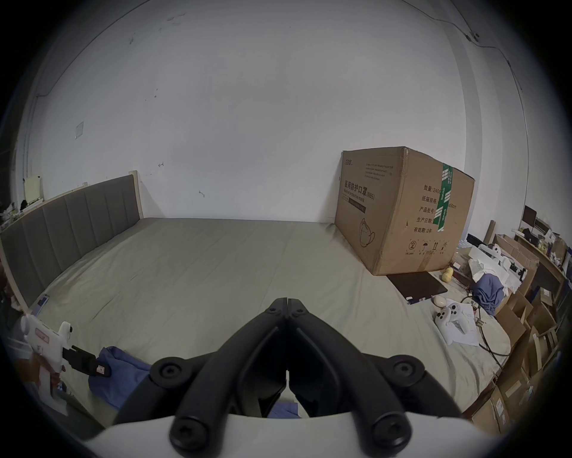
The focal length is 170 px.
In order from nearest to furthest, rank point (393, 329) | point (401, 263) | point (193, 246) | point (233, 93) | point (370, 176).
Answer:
point (393, 329)
point (401, 263)
point (370, 176)
point (193, 246)
point (233, 93)

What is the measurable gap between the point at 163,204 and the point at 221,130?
0.690 metres

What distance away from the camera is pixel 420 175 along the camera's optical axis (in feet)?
1.483

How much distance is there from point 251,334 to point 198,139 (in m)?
1.188

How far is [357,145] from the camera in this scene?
96.9 centimetres

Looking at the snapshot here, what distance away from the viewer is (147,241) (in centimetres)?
71.5

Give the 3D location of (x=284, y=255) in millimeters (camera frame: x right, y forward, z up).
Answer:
(-3, 717, -109)

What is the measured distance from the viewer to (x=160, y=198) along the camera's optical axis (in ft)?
3.386

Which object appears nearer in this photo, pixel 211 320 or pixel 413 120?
pixel 211 320

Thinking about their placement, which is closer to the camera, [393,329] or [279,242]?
[393,329]

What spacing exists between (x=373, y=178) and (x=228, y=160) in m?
0.842

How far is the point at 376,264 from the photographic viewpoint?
59.8 centimetres

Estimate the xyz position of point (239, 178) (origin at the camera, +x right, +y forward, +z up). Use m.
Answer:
(-0.294, 1.031, 0.324)

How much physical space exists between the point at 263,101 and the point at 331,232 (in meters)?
0.912

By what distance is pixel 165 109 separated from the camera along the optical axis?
0.790m

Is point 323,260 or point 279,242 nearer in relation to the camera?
point 323,260

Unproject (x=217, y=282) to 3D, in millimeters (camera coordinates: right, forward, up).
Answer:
(-225, 517, -175)

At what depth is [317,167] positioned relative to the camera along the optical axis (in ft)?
3.365

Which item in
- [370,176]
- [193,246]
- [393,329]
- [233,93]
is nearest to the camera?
[393,329]

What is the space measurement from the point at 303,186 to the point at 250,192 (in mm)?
344

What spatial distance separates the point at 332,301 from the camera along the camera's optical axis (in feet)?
1.553

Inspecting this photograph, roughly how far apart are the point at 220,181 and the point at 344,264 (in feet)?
2.905

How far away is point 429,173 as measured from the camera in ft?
1.466
